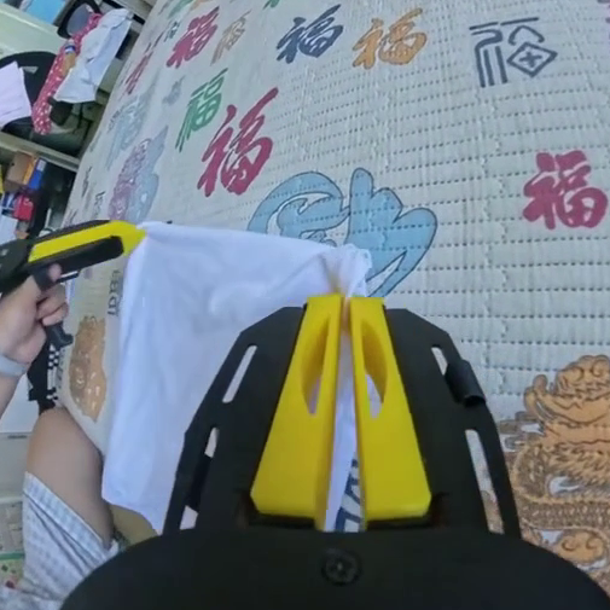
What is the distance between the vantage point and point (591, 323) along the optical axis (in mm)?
138

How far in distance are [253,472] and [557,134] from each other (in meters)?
0.23

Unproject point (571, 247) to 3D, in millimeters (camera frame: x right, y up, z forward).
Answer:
(145, 32, 148)

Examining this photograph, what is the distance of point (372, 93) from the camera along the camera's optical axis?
243 mm

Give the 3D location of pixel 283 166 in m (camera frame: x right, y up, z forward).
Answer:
(-0.021, 0.124, 0.291)

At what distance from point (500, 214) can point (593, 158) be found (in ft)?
0.23

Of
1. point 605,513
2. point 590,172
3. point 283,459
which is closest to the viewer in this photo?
point 283,459

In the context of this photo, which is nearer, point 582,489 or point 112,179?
point 582,489

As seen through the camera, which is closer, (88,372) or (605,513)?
(605,513)

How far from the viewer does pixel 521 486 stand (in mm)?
149

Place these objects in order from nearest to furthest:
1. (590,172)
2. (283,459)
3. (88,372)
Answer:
(283,459)
(590,172)
(88,372)

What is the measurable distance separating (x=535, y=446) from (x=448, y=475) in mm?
139

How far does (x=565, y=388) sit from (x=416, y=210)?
0.465 ft

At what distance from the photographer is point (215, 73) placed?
412 mm

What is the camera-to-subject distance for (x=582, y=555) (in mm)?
117

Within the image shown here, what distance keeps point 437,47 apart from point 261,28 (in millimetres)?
278

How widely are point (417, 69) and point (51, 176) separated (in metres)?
2.68

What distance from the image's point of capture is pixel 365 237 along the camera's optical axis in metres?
0.23

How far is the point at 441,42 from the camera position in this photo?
20.9cm

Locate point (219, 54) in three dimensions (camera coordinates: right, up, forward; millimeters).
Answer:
(-137, 370, 422)

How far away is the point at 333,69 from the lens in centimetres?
27.1

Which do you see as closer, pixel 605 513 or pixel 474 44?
pixel 605 513

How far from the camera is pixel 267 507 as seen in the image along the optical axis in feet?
0.19
